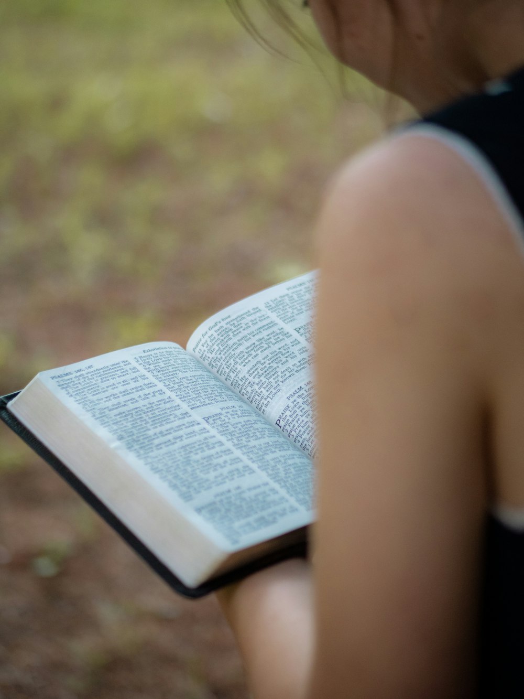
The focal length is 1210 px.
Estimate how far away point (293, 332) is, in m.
0.838
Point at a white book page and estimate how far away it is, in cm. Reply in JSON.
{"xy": [190, 441], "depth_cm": 72.8}
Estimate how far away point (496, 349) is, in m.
0.535
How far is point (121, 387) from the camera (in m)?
0.772
